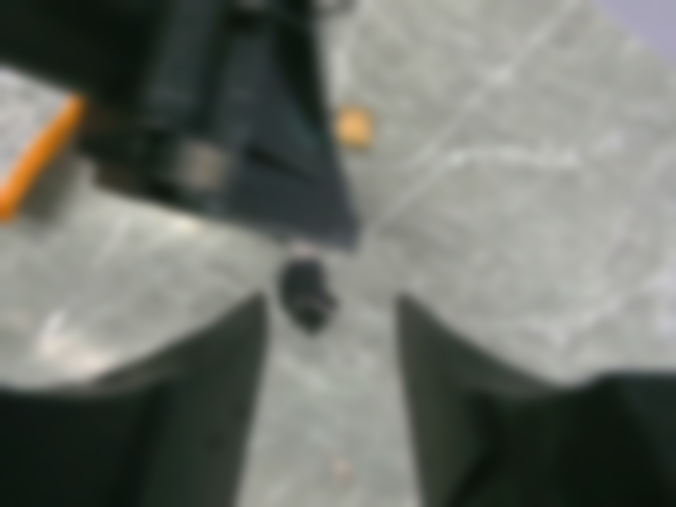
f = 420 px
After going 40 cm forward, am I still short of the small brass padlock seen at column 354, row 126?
no
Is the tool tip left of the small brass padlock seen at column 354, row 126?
yes
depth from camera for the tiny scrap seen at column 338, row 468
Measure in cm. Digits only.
36.3
